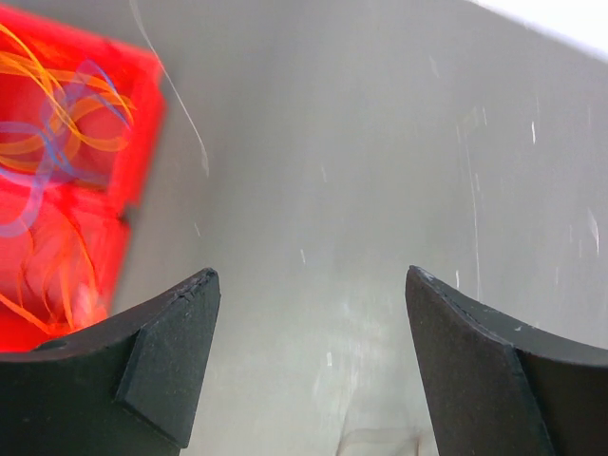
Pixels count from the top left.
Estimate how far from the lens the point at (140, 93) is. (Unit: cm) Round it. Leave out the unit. 27
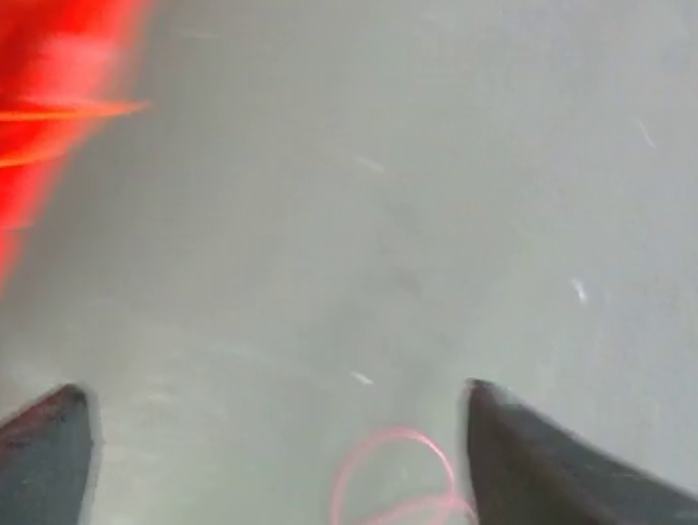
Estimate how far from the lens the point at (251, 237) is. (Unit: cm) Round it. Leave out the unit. 36
